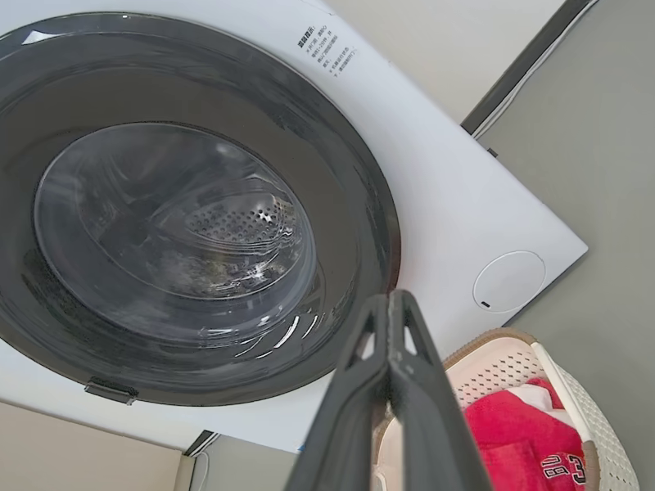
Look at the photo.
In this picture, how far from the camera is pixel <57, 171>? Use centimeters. 43.1cm
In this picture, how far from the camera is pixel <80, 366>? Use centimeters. 55.0cm
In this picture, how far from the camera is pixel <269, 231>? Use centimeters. 50.6cm
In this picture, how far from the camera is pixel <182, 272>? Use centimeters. 54.5cm
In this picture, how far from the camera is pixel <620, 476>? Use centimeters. 32.0cm
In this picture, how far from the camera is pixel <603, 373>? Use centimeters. 44.7cm
